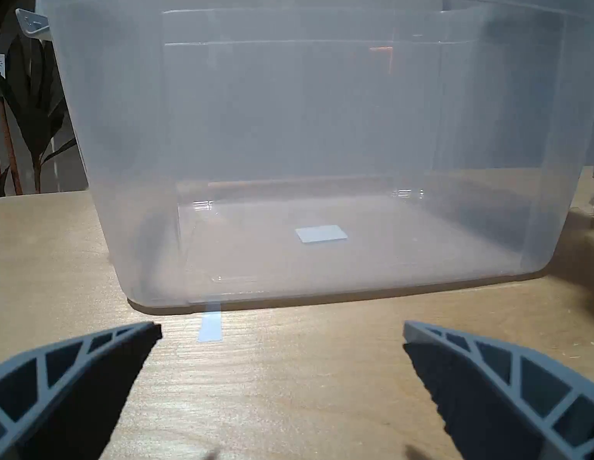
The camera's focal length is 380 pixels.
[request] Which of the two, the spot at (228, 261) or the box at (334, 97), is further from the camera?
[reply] spot at (228, 261)
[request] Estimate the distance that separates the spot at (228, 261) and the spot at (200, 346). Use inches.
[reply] 2.2
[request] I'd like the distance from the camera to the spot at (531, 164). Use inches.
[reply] 9.6
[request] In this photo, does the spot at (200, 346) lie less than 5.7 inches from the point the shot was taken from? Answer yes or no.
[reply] no
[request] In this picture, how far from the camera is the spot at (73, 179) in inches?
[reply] 49.4
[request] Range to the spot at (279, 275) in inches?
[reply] 10.0
